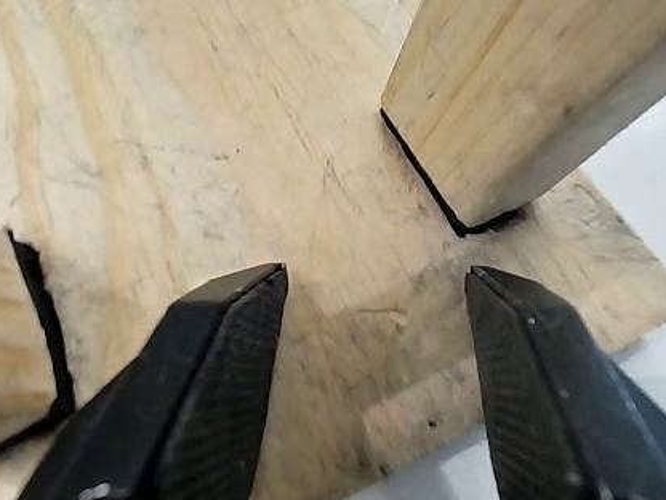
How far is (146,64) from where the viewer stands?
13.5 cm

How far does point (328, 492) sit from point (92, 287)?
2.60 inches

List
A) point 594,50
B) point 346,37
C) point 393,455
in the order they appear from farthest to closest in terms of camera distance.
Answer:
point 346,37 → point 393,455 → point 594,50

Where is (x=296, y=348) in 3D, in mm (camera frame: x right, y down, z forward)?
(-7, 21, 102)

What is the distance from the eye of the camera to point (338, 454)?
92mm

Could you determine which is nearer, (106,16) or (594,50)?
(594,50)

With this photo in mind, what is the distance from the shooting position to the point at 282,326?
0.342ft

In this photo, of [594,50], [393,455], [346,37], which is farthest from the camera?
[346,37]

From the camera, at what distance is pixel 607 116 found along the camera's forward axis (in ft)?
0.229

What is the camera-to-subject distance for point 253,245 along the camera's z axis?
0.112 m

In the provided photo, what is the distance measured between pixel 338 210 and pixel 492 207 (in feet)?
0.118

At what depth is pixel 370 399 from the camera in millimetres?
95

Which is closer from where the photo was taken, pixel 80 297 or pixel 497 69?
pixel 497 69

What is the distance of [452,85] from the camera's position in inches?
3.51

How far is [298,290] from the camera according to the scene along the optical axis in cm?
10.7

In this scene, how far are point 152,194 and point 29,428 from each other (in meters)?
0.053

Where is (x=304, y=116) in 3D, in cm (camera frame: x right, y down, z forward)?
(-0.7, -3.4, 12.7)

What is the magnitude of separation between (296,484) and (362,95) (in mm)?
93

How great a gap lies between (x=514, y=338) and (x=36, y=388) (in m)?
0.085

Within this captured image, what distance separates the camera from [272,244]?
11.2cm

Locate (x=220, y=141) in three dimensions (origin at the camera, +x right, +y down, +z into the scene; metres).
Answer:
(-0.028, -0.027, 0.125)

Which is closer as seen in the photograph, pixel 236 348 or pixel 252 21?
pixel 236 348

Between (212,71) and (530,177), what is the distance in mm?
90
